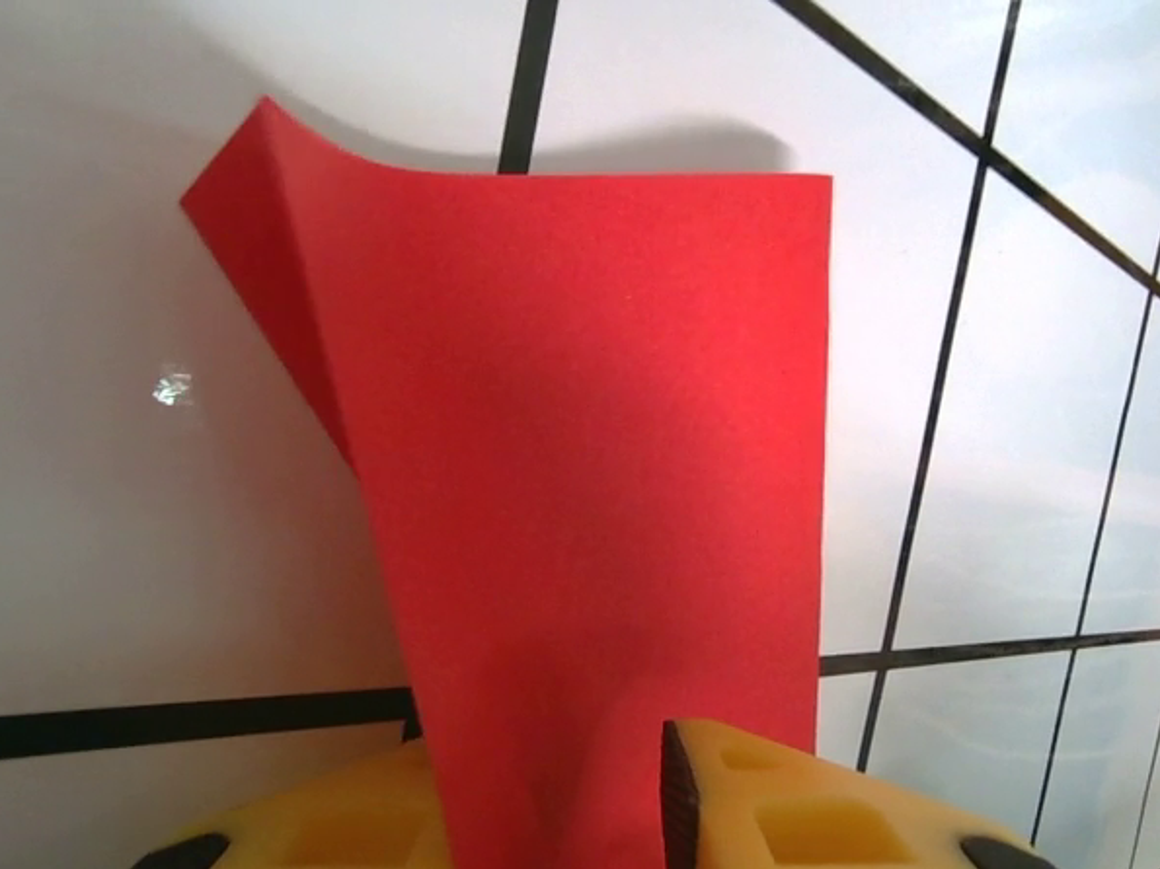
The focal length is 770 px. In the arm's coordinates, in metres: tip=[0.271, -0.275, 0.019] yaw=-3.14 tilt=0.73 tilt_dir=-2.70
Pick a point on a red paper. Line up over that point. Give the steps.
Red paper: at (562, 375)
Going straight down, the gripper lands at: (578, 742)
Error right in the image ≈ -0.003 m
Error up in the image ≈ 0.046 m
Image right, in the arm's axes = (cos(yaw), sin(yaw)) = (cos(-3.14), sin(-3.14)) = (-1.000, -0.002)
Image up, in the arm's axes = (-sin(yaw), cos(yaw)) = (0.002, -1.000)
Move = error right × image right + error up × image up = -0.003 × (-1.000, -0.002) + 0.046 × (0.002, -1.000) = (0.003, -0.046) m
Target = tip + move = (0.271, -0.275) + (0.003, -0.046) = (0.274, -0.321) m
Length of the move = √(0.003² + (-0.046)²) = 0.046 m
Lined up before moving (within 0.02 m)? 0.046 ≥ 0.02, so no
